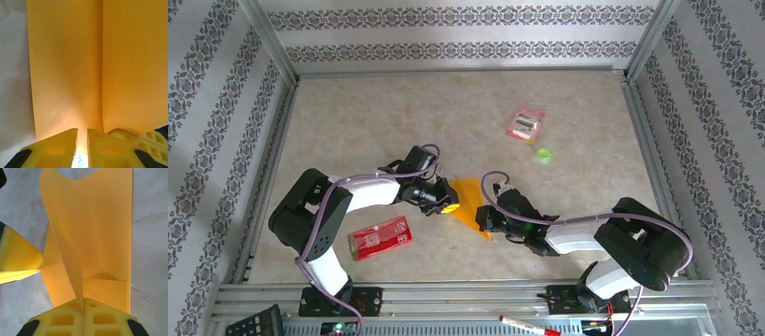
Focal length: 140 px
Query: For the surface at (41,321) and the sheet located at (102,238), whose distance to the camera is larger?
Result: sheet located at (102,238)
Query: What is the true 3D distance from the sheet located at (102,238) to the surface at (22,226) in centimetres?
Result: 14.5
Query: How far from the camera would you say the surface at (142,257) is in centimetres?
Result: 9.3
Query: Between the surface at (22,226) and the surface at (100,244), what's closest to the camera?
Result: surface at (100,244)
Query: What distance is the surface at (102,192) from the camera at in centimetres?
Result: 12.0
